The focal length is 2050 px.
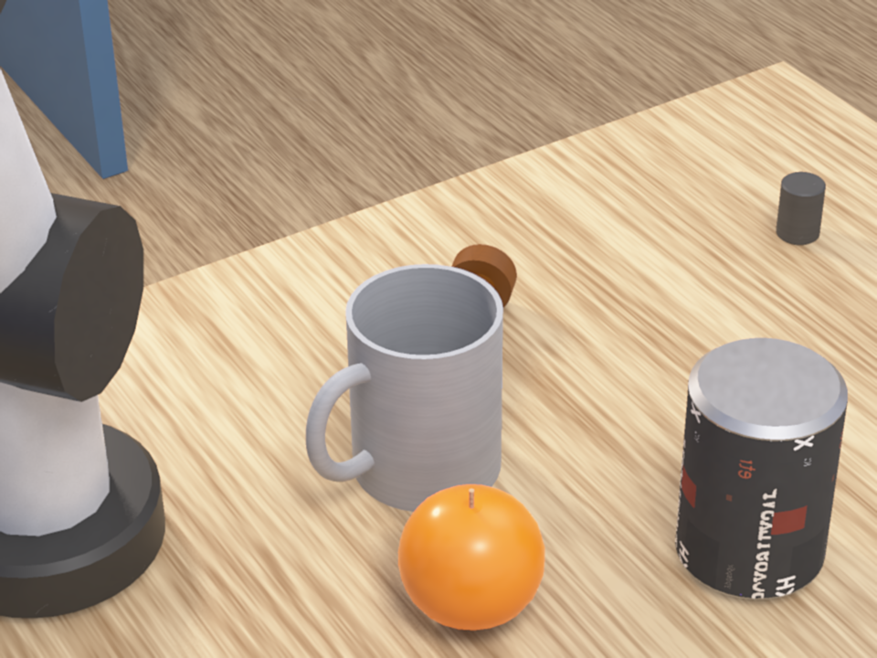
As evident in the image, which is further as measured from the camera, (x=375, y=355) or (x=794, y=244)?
(x=794, y=244)

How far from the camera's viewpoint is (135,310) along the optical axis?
3.154 ft

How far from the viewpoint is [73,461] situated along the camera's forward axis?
97.0cm

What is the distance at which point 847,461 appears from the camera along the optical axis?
107.4cm

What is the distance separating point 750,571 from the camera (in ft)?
3.207

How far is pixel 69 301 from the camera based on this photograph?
892 mm

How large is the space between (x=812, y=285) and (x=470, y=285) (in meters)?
0.256

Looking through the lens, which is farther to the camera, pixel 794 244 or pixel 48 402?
pixel 794 244

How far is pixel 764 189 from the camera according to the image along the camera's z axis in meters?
1.278

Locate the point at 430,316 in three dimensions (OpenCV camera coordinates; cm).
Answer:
(-0.4, -0.6, 106.4)

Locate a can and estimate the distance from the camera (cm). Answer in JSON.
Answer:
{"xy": [759, 467], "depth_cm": 93.8}

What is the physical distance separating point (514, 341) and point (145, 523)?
0.262 metres

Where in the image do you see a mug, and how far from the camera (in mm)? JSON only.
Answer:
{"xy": [417, 397], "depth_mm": 1000}

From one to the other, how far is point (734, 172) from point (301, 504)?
402 millimetres

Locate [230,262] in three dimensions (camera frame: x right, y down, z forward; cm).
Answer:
(-12.4, -4.0, 122.2)

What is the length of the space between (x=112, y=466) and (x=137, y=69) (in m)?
1.900

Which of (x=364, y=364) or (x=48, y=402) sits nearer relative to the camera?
(x=48, y=402)

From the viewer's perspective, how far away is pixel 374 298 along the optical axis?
1043 millimetres

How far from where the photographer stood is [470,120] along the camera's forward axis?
2.742m
